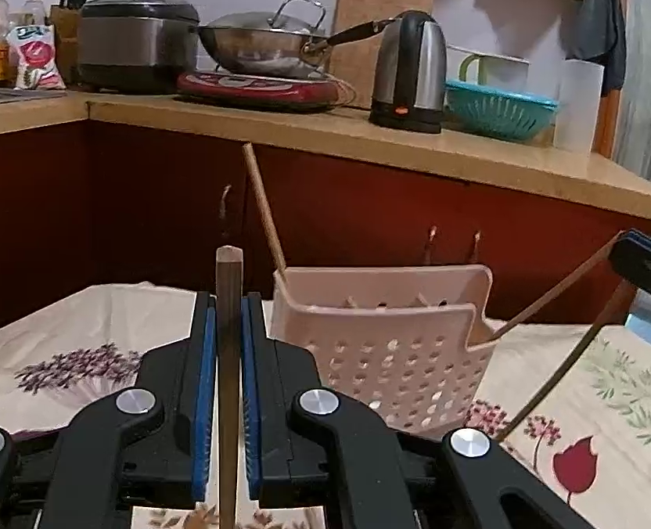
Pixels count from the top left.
the point at <296, 260> depth (cm):
84
the point at <243, 501> distance from lens (cm):
32
depth at the point at <149, 123> (cm):
81
farther from viewpoint the point at <548, 167> vs the point at <177, 384>:
point at <548, 167>
depth to the point at <216, 204> (cm):
84
